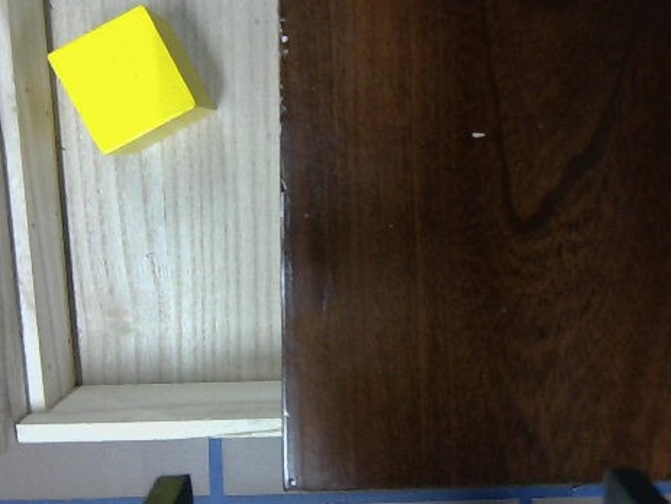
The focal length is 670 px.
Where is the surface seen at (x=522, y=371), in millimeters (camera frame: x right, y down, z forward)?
(80, 51, 287)

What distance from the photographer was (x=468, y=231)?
275mm

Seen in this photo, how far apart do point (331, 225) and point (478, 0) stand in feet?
0.344

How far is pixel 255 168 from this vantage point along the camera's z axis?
13.93 inches

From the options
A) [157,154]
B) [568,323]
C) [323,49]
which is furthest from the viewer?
[157,154]

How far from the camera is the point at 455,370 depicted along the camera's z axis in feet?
0.936

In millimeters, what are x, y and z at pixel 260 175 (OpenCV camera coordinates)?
(-40, -40, 355)

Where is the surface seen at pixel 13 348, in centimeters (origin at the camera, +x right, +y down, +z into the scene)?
(-15.5, 4.6, 32.5)

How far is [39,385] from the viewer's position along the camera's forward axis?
1.099 feet

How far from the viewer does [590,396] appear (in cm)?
29.0

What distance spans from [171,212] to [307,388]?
13.2 cm

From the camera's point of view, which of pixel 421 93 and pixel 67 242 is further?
pixel 67 242

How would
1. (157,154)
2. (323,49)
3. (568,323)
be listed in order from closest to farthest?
1. (323,49)
2. (568,323)
3. (157,154)

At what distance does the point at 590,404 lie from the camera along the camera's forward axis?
0.291 meters

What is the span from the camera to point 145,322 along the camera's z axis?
36.8 centimetres

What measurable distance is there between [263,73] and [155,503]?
0.255 meters

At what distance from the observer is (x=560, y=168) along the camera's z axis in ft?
0.894

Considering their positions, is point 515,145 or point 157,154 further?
point 157,154

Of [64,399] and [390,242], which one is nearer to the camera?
[390,242]

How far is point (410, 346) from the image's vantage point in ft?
0.927

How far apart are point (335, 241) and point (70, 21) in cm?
18.8

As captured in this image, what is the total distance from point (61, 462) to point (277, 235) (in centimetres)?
28.5
